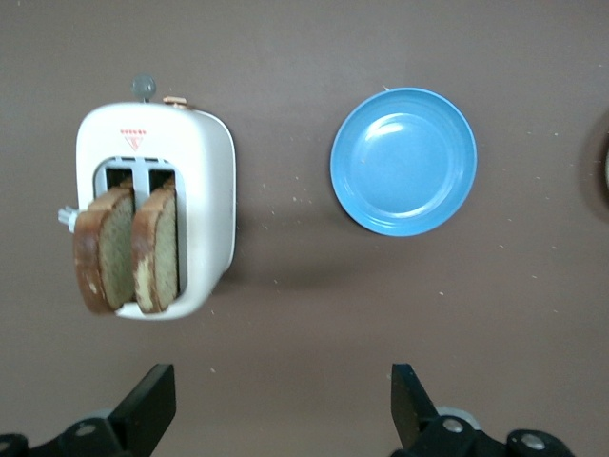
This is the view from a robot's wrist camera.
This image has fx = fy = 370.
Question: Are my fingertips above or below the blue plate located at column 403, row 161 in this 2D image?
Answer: Below.

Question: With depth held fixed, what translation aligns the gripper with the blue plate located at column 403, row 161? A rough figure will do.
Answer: 14 cm right, 13 cm up.

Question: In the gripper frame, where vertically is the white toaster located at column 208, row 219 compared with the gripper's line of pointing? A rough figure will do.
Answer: 6 cm up.

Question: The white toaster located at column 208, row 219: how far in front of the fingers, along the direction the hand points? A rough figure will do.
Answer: Roughly 22 cm.

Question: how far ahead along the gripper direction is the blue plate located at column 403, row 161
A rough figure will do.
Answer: Roughly 36 cm.

